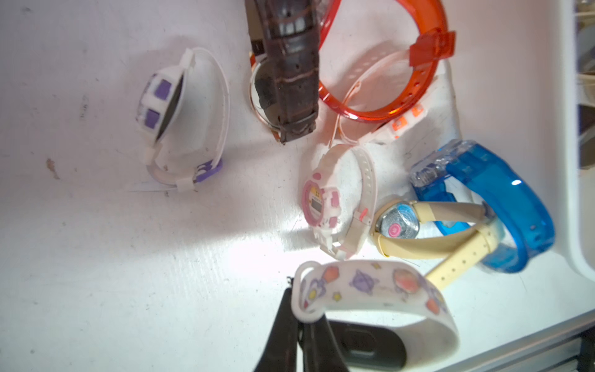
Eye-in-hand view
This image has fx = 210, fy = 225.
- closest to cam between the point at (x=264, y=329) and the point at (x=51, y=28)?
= point at (x=51, y=28)
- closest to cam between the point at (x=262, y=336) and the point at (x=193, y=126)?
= point at (x=193, y=126)
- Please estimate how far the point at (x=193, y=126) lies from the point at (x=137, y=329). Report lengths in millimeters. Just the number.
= 132
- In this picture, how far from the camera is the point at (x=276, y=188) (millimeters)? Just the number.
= 138
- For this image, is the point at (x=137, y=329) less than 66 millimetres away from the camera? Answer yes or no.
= No
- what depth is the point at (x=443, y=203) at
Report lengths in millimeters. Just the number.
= 141
